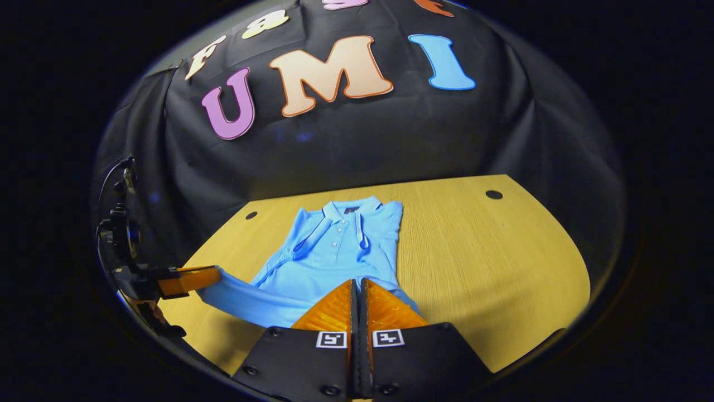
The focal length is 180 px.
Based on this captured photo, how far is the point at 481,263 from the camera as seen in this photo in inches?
9.90

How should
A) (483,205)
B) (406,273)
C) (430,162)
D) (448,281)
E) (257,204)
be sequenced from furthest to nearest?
(257,204)
(430,162)
(483,205)
(406,273)
(448,281)

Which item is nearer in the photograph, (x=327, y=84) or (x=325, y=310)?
(x=325, y=310)

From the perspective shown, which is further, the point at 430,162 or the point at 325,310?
the point at 430,162

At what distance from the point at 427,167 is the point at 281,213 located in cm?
53.0

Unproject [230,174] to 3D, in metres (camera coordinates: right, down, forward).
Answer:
(-0.496, -0.138, 0.558)

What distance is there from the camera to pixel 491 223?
12.98 inches

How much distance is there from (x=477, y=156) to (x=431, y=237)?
1.409 feet

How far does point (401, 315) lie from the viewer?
8.7 centimetres

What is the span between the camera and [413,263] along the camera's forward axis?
30.2 cm

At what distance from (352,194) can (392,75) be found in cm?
47.0

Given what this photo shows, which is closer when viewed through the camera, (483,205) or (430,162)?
(483,205)

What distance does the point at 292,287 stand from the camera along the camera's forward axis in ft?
0.95

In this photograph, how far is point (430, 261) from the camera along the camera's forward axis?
0.970ft

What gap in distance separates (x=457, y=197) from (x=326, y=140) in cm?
45.0

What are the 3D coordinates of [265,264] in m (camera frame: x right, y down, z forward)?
(-0.206, 0.148, 0.339)

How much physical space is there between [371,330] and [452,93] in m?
0.65

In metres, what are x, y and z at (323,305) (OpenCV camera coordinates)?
(-0.023, 0.076, 0.100)

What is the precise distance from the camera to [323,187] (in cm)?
64.9

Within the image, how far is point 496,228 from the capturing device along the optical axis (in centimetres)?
31.0

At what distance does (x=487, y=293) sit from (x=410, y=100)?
0.58m

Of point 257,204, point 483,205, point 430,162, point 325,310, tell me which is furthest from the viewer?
point 257,204

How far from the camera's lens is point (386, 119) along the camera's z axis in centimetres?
48.2
